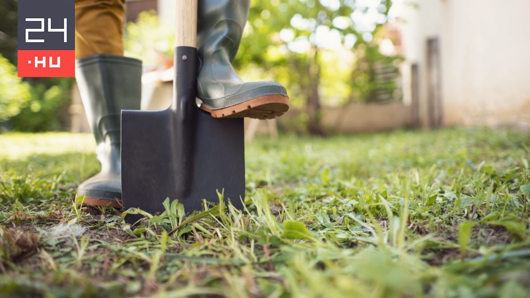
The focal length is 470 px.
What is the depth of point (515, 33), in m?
2.23
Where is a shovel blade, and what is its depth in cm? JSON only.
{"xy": [186, 170], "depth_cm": 92.2}
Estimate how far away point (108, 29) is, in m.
1.09
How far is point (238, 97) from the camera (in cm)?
88.2
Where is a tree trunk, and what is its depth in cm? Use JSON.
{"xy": [314, 97], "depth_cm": 371.4}
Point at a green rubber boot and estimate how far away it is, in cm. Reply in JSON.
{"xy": [106, 116], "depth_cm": 104.7}
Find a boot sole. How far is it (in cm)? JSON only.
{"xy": [254, 108], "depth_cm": 87.2}
